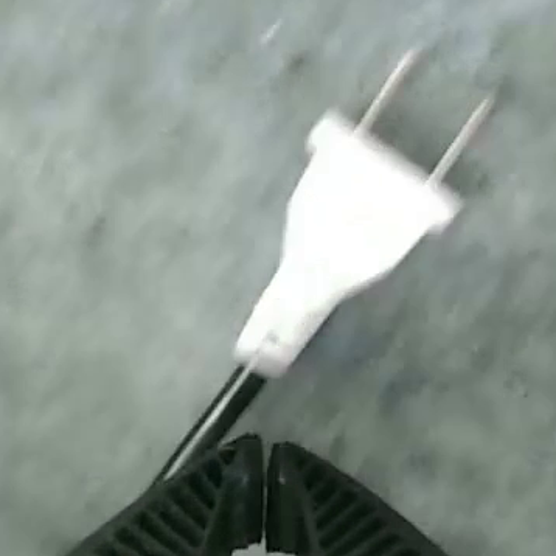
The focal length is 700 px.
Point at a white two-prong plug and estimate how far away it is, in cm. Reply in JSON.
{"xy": [354, 225], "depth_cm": 10.2}
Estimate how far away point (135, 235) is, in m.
0.12
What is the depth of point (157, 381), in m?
0.12
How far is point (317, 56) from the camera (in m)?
0.11
